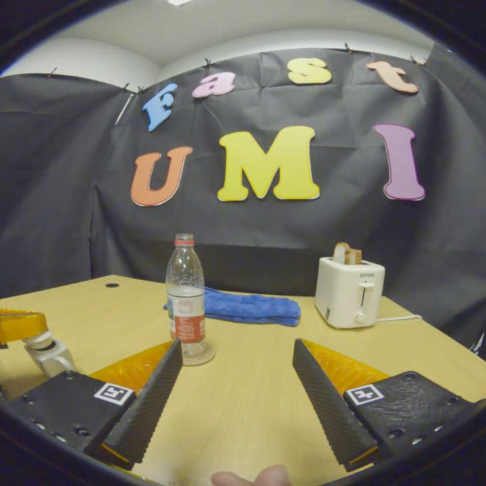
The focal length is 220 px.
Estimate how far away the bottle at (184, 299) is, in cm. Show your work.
Physical span ≈ 5.4 cm
Edges: (167, 301), (203, 297)
Span in the image = sqrt((203 - 167)^2 + (301 - 297)^2) = 36 px
Distance from the camera = focal length * physical span / span in the image = 220 * 5.4 / 36 = 33.0 cm
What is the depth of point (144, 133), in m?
0.923
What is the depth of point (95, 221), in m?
0.965
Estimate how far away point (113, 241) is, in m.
0.979
